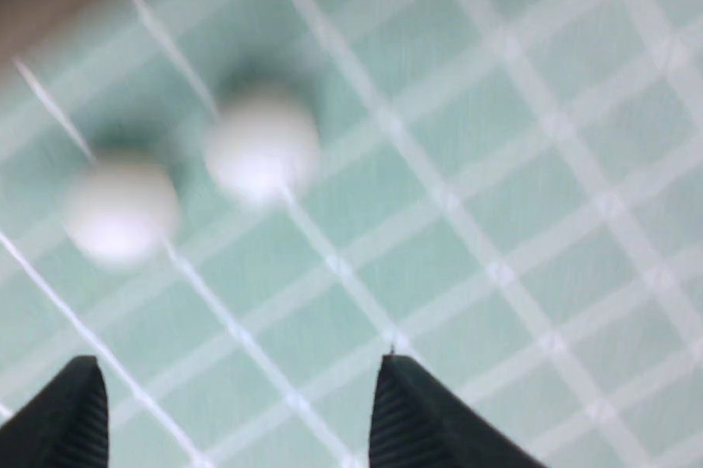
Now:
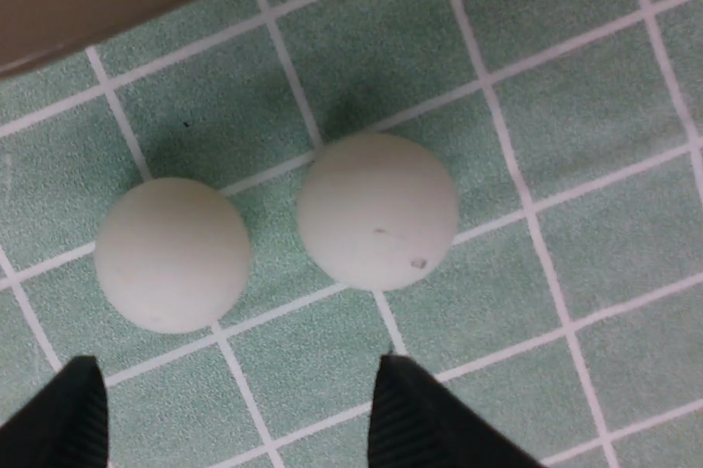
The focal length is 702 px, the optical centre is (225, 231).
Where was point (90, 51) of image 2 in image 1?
[32, 79]
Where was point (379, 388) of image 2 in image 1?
on the gripper
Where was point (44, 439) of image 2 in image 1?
on the gripper
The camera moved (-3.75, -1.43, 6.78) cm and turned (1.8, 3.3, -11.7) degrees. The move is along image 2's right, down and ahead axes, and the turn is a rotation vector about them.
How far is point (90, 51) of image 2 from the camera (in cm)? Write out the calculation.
Match in image 1: (32, 79)
Lens distortion: small
Corrected for the turn = (32, 79) rotated by (-1.8, -3.3, 11.7) degrees = (23, 59)
Disparity in x = 23 - 90 = -67 px
Pixels from centre = 23 - 225 = -202 px
Depth = (focal length * move right - pixels from centre * move ahead) / disparity = (702 * (-3.75) - (-202) * 6.78) / (-67) = (-2632.5 - (-1369.56)) / (-67) = -1262.94 / (-67) = 18.8 cm
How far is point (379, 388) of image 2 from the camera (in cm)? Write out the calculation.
Match in image 1: it moves with the camera, so can't triangulate
Estimated depth: about 11.1 cm
